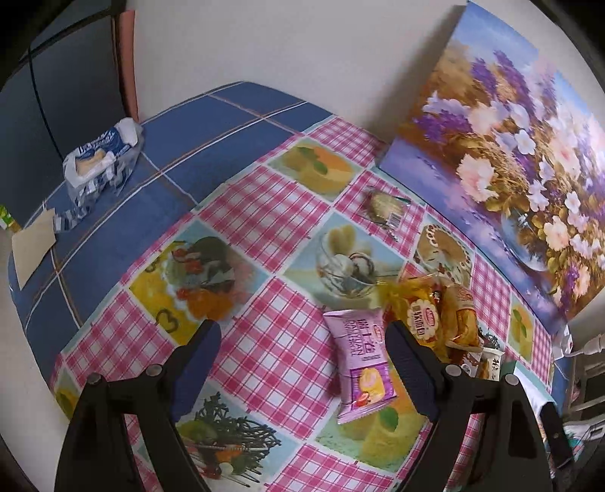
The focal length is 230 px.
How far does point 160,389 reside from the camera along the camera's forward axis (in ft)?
0.20

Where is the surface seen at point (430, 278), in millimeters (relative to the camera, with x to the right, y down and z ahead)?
(147, 21, 236)

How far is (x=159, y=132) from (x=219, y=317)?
37.0 centimetres

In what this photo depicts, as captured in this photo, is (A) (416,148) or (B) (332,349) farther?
(A) (416,148)

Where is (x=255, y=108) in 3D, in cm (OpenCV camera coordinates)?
(-9.7, -31.9, 40.6)

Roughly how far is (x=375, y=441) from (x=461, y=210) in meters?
0.37

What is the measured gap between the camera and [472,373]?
0.663ft

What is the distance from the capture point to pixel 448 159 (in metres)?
0.30

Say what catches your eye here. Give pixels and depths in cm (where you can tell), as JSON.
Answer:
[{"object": "purple packet", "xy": [360, 361], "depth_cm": 18.2}, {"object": "blue-and-white bag", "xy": [100, 159]}, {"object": "flower painting", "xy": [518, 125]}, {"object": "paper slip", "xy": [32, 246]}, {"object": "yellow packet", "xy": [418, 314], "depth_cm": 21.0}, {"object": "small clear-wrapped snack", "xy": [384, 206]}]

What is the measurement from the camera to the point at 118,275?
20.4 cm

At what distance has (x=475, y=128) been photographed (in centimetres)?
24.1

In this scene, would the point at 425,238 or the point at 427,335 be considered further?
the point at 425,238

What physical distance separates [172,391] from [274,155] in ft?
1.13

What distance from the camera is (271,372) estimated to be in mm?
198

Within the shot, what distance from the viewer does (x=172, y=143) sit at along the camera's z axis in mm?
317

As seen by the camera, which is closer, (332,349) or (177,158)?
(332,349)

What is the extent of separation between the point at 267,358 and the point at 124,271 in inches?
7.41

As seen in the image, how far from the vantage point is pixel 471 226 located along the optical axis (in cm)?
32.9
